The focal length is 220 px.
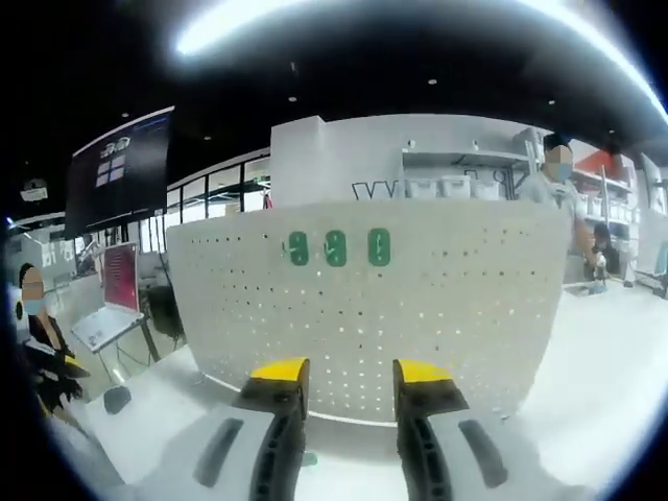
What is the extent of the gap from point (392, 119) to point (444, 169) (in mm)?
945

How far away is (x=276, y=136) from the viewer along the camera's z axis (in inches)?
104.88

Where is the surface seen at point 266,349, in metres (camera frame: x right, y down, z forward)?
(-0.135, 0.155, 0.328)

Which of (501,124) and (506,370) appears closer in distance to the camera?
(506,370)

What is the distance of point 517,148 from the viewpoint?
6.382 ft

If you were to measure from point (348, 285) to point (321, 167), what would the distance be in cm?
267.6

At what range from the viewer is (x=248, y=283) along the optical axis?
1.022 ft

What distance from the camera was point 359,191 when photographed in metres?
2.728

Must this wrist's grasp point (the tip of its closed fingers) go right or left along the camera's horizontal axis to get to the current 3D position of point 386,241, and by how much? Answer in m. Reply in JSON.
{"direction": "right", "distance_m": 0.034}

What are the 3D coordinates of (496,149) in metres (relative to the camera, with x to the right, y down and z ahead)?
(1.935, -1.395, 2.152)

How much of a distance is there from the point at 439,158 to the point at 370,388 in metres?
2.366

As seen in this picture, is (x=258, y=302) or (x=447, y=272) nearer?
(x=447, y=272)

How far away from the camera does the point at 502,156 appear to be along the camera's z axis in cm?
172.8

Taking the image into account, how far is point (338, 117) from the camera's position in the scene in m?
2.614

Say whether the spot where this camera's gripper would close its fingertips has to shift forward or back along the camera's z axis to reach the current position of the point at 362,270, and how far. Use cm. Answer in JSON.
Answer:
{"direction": "forward", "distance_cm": 13.8}

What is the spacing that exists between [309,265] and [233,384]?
14.06 inches

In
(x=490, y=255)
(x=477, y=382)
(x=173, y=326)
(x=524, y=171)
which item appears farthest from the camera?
(x=524, y=171)

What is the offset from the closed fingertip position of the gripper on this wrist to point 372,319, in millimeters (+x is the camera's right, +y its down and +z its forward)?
(20, 26, 146)

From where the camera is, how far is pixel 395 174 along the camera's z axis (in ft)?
8.480

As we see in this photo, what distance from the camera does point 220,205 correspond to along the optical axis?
12.748 ft

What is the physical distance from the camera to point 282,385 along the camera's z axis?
72 millimetres

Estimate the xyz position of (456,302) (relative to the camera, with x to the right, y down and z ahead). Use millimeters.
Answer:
(134, 56, 245)

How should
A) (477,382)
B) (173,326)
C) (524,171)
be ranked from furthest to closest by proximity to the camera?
(524,171)
(173,326)
(477,382)

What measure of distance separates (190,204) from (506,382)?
574.7cm

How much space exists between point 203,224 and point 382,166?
2.618 metres

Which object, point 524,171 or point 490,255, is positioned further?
point 524,171

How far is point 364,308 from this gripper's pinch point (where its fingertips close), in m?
0.146
